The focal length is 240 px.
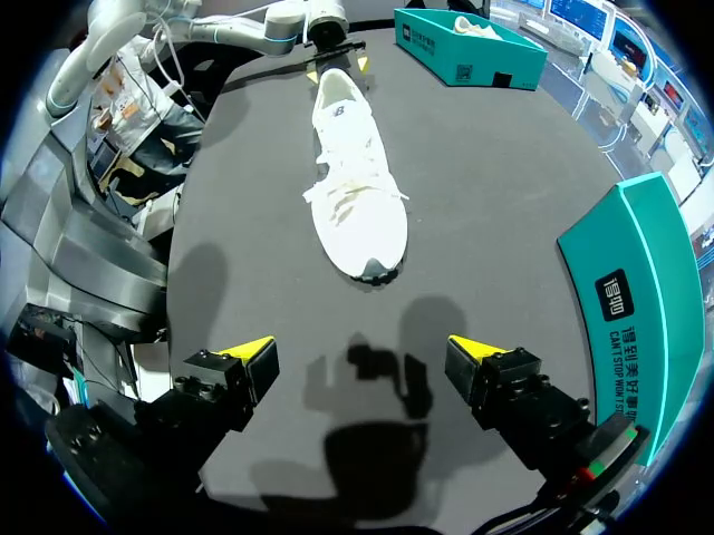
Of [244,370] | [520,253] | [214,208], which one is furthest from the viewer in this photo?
[214,208]

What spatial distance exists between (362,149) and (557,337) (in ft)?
1.11

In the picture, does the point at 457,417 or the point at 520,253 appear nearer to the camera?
the point at 457,417

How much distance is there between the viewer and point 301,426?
214 mm

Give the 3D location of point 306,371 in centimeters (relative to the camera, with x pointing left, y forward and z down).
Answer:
(6.2, 23.9, 13.0)

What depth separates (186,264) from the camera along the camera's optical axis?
1.030 ft

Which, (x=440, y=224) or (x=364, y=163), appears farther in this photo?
(x=440, y=224)

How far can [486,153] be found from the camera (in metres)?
0.32

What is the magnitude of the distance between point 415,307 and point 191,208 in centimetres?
42.3

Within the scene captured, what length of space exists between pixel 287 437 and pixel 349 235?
24.8cm

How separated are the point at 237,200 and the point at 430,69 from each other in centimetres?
55.0

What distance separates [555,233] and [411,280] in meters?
0.23

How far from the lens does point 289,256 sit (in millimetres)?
294

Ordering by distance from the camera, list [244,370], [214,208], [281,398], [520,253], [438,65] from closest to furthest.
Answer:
[244,370] → [281,398] → [520,253] → [214,208] → [438,65]

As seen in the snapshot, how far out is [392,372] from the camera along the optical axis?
22.9cm

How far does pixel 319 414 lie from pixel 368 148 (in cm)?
31.2

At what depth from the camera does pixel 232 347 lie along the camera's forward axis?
257 mm

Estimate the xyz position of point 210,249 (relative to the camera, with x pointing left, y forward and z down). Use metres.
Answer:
(0.237, 0.317, -0.011)

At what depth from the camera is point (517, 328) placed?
22.5 cm

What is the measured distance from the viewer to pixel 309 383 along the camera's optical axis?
0.23 meters

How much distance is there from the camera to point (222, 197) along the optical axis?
0.35 metres

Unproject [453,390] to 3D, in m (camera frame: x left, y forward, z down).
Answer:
(-0.099, 0.212, 0.145)
